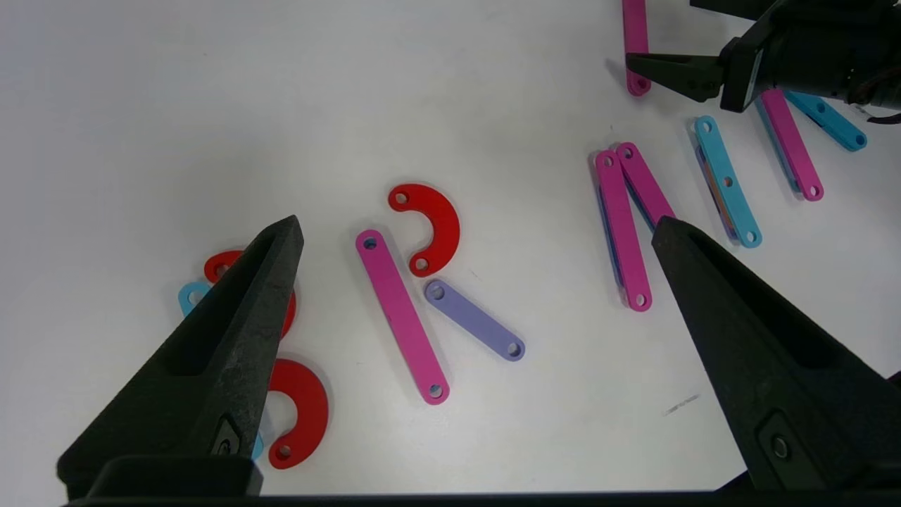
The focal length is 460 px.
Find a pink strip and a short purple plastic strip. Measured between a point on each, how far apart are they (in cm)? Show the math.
Pink strip: pixel (376, 259), depth ~ 31.7 cm
Short purple plastic strip: pixel (442, 296), depth ~ 33.1 cm
Gap across the image ~ 5.3 cm
Depth gap = 33.1 - 31.7 = 1.4 cm
Straight-line distance = sqrt(gap across the image**2 + depth gap**2) = sqrt(5.3**2 + 1.4**2) = 5.5 cm
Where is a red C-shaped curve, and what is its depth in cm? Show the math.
Location: (295, 381)
Edges: (298, 363), (298, 463)
Apparent size = 463 - 363 = 100 px
Actual size ~ 6.5 cm
Depth = focal length * actual size / apparent size = 460 * 6.5 / 100 = 29.9 cm
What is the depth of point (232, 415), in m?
0.080
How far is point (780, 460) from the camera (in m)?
0.079
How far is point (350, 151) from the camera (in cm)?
33.2
